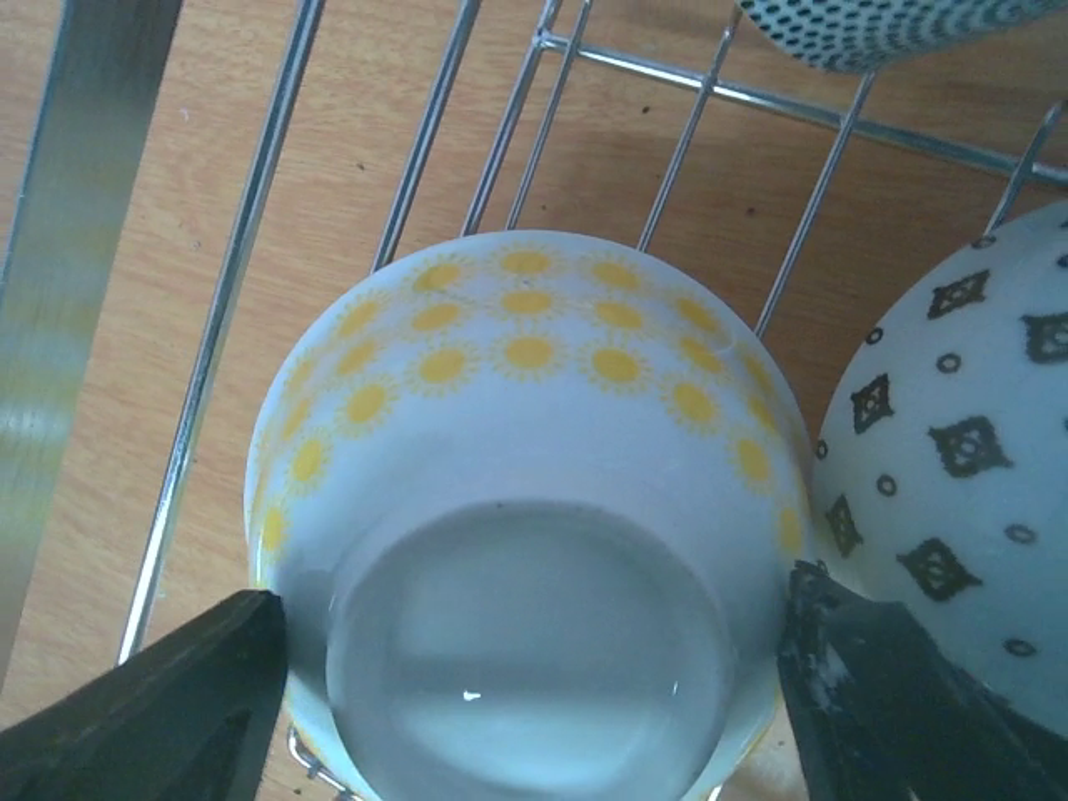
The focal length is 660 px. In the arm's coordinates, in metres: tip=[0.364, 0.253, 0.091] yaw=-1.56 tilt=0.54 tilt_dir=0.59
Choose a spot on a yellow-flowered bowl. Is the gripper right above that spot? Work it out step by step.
Yellow-flowered bowl: pixel (528, 509)
Where the gripper would land: (533, 628)
Error right in the image ≈ 0.005 m
Error up in the image ≈ 0.020 m
Image right, in the arm's axes = (cos(yaw), sin(yaw)) = (cos(-1.56), sin(-1.56)) = (0.011, -1.000)
Image up, in the arm's axes = (-sin(yaw), cos(yaw)) = (1.000, 0.011)
Move = error right × image right + error up × image up = 0.005 × (0.011, -1.000) + 0.020 × (1.000, 0.011) = (0.020, -0.005) m
New position = tip + move = (0.364, 0.253) + (0.020, -0.005) = (0.384, 0.248) m
Distance to move = √(0.020² + (-0.005)²) = 0.021 m
Lined up (within 0.02 m)? 0.021 ≥ 0.02, so no
